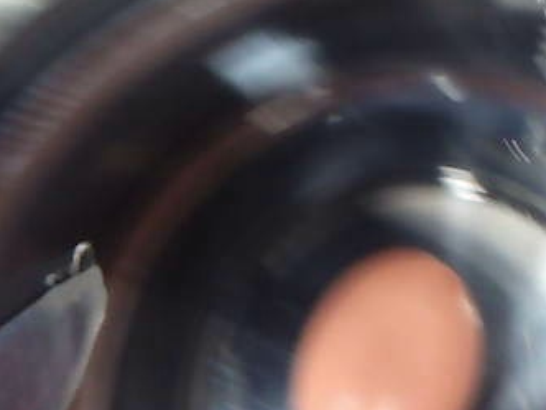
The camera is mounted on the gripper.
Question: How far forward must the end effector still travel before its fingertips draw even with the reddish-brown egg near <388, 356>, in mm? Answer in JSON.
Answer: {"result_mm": 25}

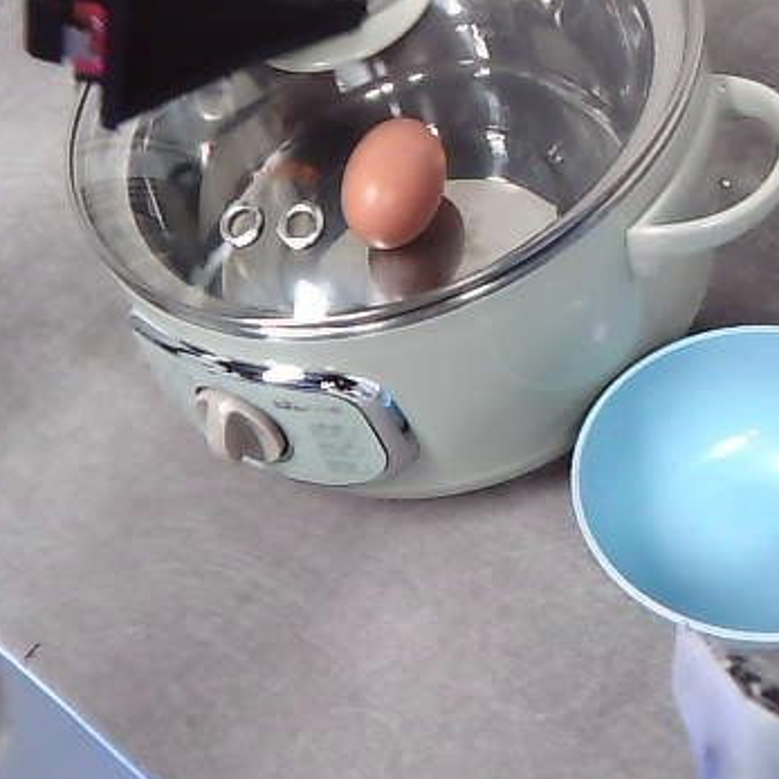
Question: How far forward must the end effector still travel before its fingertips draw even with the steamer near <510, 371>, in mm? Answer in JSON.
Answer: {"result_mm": 219}

